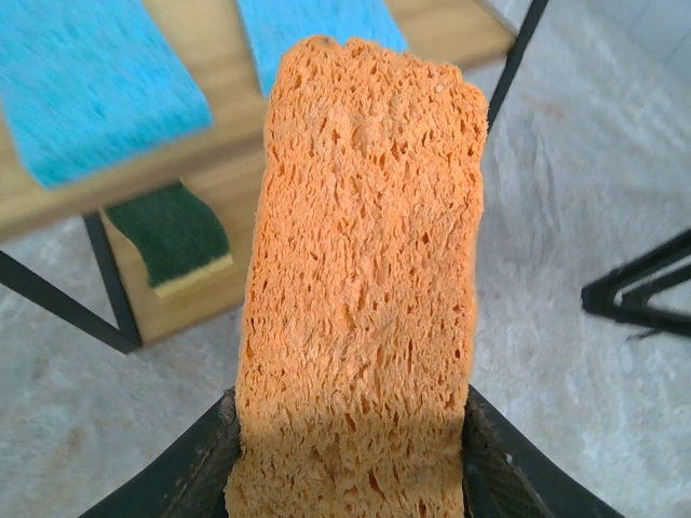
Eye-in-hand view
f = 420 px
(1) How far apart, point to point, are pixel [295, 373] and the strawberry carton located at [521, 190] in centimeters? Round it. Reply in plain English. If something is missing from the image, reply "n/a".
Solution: n/a
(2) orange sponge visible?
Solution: yes
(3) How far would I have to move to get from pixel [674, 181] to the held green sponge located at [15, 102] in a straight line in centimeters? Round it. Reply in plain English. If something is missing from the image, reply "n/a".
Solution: n/a
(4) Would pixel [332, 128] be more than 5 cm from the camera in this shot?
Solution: yes
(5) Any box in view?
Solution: no
